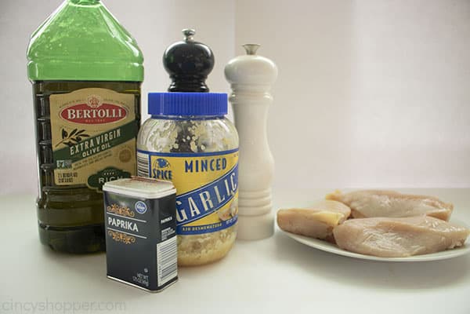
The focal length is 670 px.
(1) Depth of the blue plastic lid from the viewer?
Solution: 667 millimeters
(2) From the camera, how far is the black pepper grinder @ [188, 64]?
Solution: 699 millimeters
(3) Let me know the depth of the glass jar of minced garlic.
Solution: 665 millimeters
(4) Less than 1100 millimeters between the lens and the paprika tin? Reply YES or NO.
Solution: YES
(5) Which is closest to the camera between the white pepper grinder @ [253, 140] and the spot at pixel [214, 3]?
Solution: the white pepper grinder @ [253, 140]
(6) Distance of the raw chicken breast @ [399, 235] from the lens?
Solution: 684 millimeters
